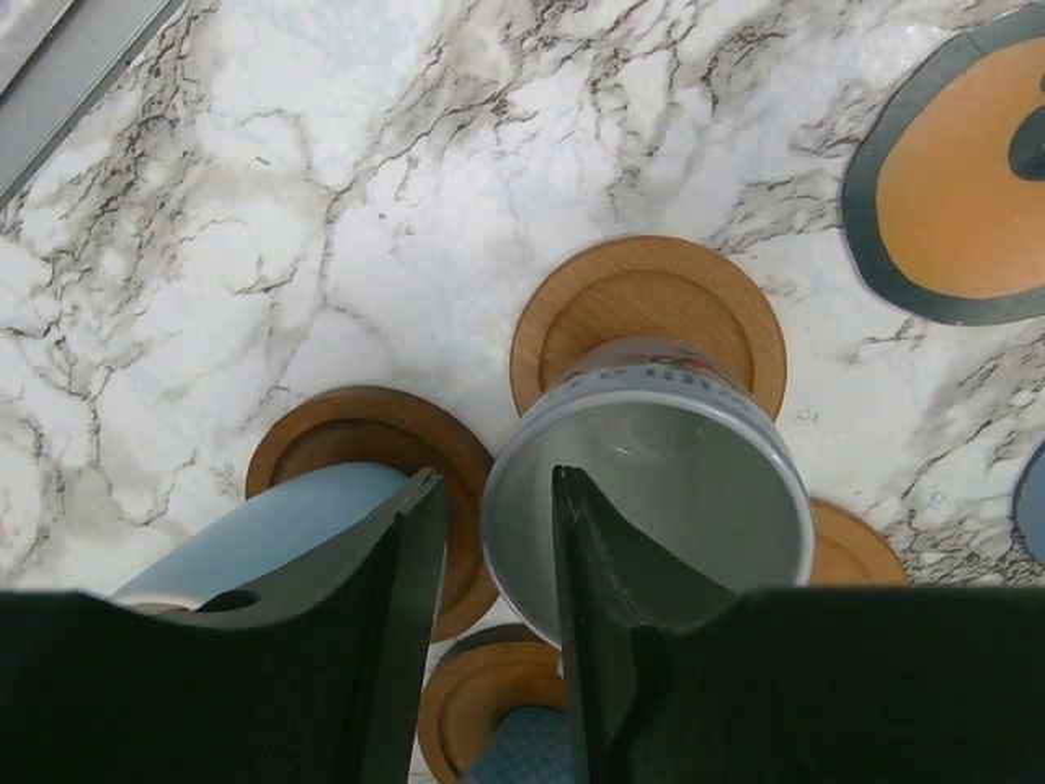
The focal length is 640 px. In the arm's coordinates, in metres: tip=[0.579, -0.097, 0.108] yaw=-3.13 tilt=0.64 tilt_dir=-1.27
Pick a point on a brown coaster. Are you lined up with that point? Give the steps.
Brown coaster: pixel (645, 302)
Going straight down, the gripper lands at: (497, 479)
Error right in the picture ≈ 0.030 m
Error up in the picture ≈ 0.033 m
Picture right, in the arm's axes = (cos(yaw), sin(yaw)) = (cos(-3.13), sin(-3.13)) = (-1.000, -0.012)
Picture up, in the arm's axes = (-sin(yaw), cos(yaw)) = (0.012, -1.000)
Move = error right × picture right + error up × picture up = 0.030 × (-1.000, -0.012) + 0.033 × (0.012, -1.000) = (-0.030, -0.033) m
Goal = tip + move = (0.579, -0.097) + (-0.030, -0.033) = (0.549, -0.130) m
Length of the move = √((-0.030)² + (-0.033)²) = 0.045 m
Lined up (within 0.02 m)? 0.045 ≥ 0.02, so no
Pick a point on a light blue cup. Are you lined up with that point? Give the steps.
Light blue cup: pixel (280, 525)
Going straight down, the gripper lands at: (497, 479)
Error right in the picture ≈ -0.065 m
Error up in the picture ≈ -0.022 m
Picture right, in the arm's axes = (cos(yaw), sin(yaw)) = (cos(-3.13), sin(-3.13)) = (-1.000, -0.012)
Picture up, in the arm's axes = (-sin(yaw), cos(yaw)) = (0.012, -1.000)
Move = error right × picture right + error up × picture up = -0.065 × (-1.000, -0.012) + (-0.022) × (0.012, -1.000) = (0.065, 0.023) m
Goal = tip + move = (0.579, -0.097) + (0.065, 0.023) = (0.644, -0.074) m
Length of the move = √(0.065² + 0.023²) = 0.069 m
Lined up (within 0.02 m)? 0.069 ≥ 0.02, so no
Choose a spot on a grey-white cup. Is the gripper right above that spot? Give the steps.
Grey-white cup: pixel (686, 474)
Going straight down, the gripper lands at: (497, 479)
Error right in the picture ≈ 0.045 m
Error up in the picture ≈ -0.018 m
Picture right, in the arm's axes = (cos(yaw), sin(yaw)) = (cos(-3.13), sin(-3.13)) = (-1.000, -0.012)
Picture up, in the arm's axes = (-sin(yaw), cos(yaw)) = (0.012, -1.000)
Move = error right × picture right + error up × picture up = 0.045 × (-1.000, -0.012) + (-0.018) × (0.012, -1.000) = (-0.045, 0.017) m
Goal = tip + move = (0.579, -0.097) + (-0.045, 0.017) = (0.534, -0.080) m
Length of the move = √((-0.045)² + 0.017²) = 0.048 m
Lined up (within 0.02 m)? 0.048 ≥ 0.02, so no
